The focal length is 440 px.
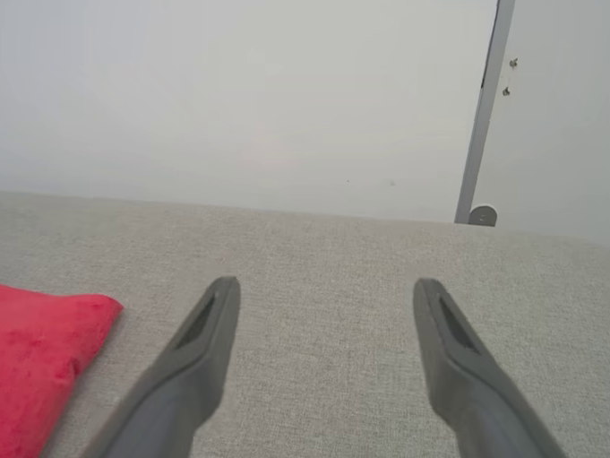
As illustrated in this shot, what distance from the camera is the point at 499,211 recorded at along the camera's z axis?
72.0cm

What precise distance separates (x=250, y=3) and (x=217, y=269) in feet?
1.18

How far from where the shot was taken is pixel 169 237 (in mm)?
429

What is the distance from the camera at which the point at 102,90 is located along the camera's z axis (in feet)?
2.06

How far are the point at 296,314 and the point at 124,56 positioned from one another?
0.46m

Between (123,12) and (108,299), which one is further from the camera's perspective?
(123,12)

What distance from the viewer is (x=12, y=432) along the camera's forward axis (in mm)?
238

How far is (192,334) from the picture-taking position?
9.0cm

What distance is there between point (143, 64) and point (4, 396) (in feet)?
1.57

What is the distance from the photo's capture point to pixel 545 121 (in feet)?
2.09

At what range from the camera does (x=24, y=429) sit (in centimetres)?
24.2

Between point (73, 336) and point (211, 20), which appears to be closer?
point (73, 336)

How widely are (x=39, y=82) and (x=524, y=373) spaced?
69.5 cm

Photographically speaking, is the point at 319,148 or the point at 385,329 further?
the point at 319,148

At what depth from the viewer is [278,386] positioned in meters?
0.29

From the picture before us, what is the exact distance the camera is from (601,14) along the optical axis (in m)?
0.56

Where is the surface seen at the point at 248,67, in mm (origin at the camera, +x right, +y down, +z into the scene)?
(-75, -217, 589)

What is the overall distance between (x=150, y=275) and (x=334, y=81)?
1.181 feet

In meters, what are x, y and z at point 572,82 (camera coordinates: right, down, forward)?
(0.383, -0.209, 0.607)

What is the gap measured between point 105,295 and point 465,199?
1.699ft

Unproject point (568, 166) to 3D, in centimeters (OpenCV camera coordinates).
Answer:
(41.0, -9.7, 66.8)
